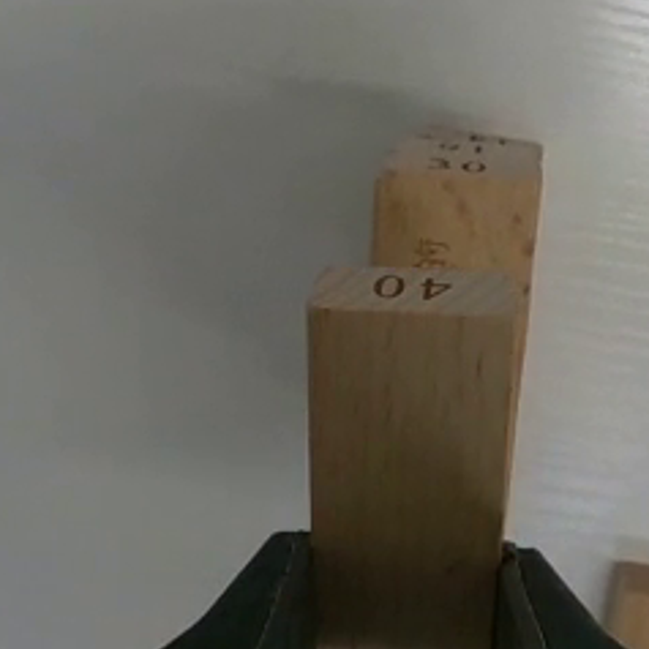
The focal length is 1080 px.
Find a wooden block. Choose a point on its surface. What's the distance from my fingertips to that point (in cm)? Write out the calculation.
Where the fingertips would meet: at (400, 567), depth ≈ 14.9 cm
Wooden block: at (410, 344), depth ≈ 12.1 cm
Ahead = object depth − fingertip depth = 12.1 − 14.9 = -2.8 cm
Right of the fingertips ≈ 0.2 cm
Down from the fingertips ≈ -2.9 cm
Straight-line distance = √(ahead² + right² + down²) = √((-2.8)² + 0.2² + (-2.9)²) = 4.0 cm
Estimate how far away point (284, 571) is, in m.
0.12
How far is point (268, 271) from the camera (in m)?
0.24
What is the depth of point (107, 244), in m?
0.25
